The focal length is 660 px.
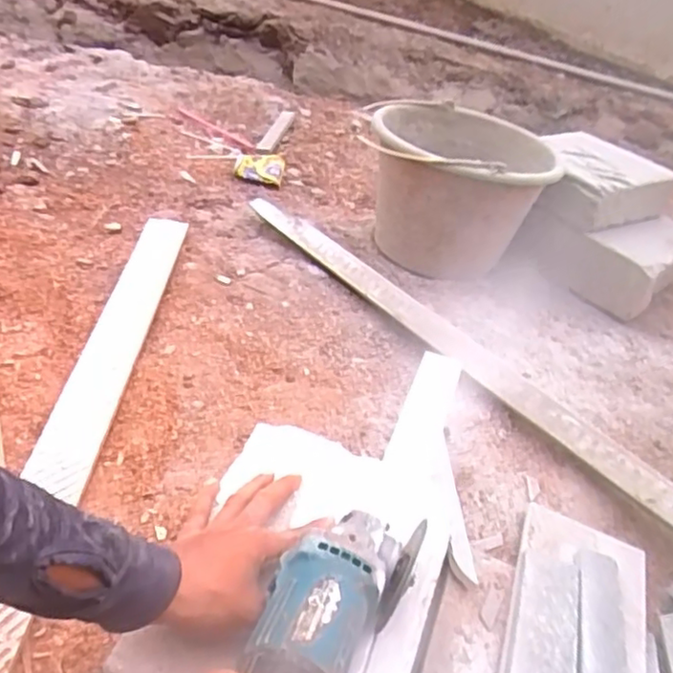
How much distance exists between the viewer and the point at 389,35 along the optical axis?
2.261m

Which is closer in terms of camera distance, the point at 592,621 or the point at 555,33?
the point at 592,621

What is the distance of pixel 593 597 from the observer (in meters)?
0.569

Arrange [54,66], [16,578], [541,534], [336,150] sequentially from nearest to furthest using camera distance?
[16,578], [541,534], [336,150], [54,66]

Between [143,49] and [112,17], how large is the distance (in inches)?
5.73

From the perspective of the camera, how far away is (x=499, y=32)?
2.276 meters

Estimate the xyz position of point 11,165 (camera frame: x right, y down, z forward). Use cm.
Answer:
(-57.9, -30.4, 116.9)

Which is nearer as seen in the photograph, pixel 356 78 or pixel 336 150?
pixel 336 150

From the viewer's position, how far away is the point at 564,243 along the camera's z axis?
3.278 feet

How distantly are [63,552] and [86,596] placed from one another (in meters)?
0.031

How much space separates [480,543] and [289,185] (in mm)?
816

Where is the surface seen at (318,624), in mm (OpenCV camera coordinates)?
(-10, 167, 380)

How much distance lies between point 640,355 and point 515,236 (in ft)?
0.828

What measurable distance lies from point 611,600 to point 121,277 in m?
0.705

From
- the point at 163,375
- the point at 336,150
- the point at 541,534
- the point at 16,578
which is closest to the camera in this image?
the point at 16,578

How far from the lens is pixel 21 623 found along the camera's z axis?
1.626 ft

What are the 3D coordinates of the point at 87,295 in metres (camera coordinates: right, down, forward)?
(-0.334, -0.055, 0.879)

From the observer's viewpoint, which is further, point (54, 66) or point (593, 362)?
point (54, 66)

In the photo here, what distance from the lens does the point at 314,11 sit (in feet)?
7.174

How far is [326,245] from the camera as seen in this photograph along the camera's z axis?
37.43 inches

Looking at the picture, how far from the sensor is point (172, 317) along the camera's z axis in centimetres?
85.2

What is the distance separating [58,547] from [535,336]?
0.720 m

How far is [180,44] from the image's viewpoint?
7.674ft
